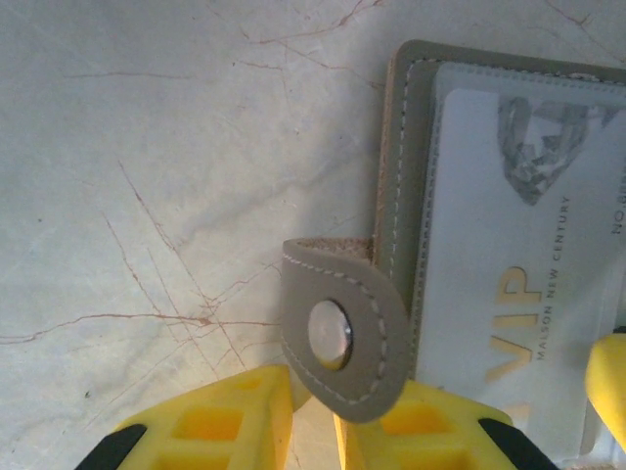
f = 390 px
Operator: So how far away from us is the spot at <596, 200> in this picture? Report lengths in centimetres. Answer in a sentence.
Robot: In camera coordinates, the spot at <596, 200> has a depth of 8.6 centimetres.
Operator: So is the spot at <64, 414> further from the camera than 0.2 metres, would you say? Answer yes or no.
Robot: no
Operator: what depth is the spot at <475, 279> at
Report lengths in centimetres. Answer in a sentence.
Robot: Measured from the camera, the spot at <475, 279> is 8.2 centimetres away.
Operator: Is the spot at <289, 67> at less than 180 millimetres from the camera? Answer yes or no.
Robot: yes
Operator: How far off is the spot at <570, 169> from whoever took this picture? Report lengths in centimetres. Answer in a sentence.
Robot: In this image, the depth of the spot at <570, 169> is roughly 8.4 centimetres.
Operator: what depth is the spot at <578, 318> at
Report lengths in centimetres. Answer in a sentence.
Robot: The distance from the camera to the spot at <578, 318> is 8.9 centimetres.
